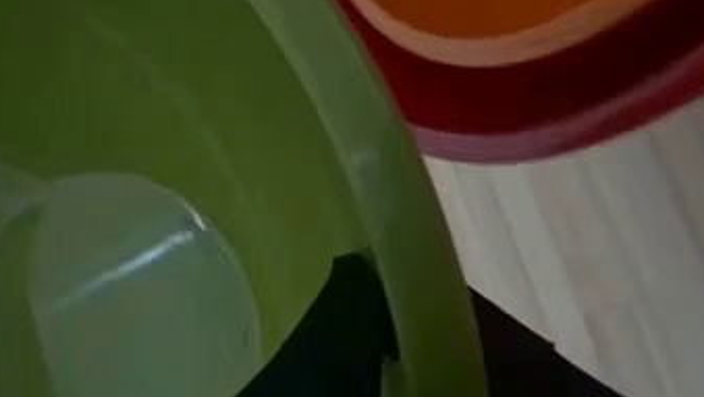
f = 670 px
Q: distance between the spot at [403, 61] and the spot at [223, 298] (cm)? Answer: 7.9 cm
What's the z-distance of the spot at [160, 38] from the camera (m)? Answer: 0.124 m
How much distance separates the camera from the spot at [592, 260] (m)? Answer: 0.267 m
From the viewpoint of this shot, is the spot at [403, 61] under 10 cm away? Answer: No
